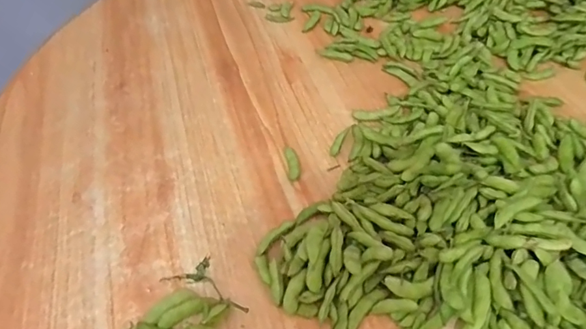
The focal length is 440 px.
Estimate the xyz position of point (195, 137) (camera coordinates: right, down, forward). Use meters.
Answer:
(-0.119, -0.033, 0.537)

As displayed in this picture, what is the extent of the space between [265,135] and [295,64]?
148 millimetres

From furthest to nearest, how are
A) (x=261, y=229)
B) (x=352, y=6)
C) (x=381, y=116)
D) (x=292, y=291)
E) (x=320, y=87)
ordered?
1. (x=352, y=6)
2. (x=320, y=87)
3. (x=381, y=116)
4. (x=261, y=229)
5. (x=292, y=291)

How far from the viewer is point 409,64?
60.9 cm

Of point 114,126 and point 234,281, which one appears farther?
point 114,126

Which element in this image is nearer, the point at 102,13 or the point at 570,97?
the point at 570,97

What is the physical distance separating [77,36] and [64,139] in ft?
0.74

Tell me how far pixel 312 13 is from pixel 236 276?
1.517 ft

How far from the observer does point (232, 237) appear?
44.0 centimetres

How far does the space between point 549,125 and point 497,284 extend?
0.794ft

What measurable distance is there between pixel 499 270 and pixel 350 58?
365 millimetres

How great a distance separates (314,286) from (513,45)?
1.500ft

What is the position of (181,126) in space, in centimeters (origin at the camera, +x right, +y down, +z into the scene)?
(-13.8, -4.7, 55.0)

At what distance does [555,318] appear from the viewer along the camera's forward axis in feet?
1.11

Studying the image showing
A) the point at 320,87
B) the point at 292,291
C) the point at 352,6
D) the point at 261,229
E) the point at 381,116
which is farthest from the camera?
the point at 352,6

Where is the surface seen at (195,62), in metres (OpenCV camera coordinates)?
(-0.142, -0.148, 0.638)

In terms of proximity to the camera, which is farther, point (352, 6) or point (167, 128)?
point (352, 6)

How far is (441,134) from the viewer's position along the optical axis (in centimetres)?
46.1

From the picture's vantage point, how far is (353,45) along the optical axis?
630 mm

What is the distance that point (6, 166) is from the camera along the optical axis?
1.680 ft

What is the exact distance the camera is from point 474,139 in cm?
47.0

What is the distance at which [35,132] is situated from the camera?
548mm

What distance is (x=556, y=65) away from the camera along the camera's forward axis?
605mm
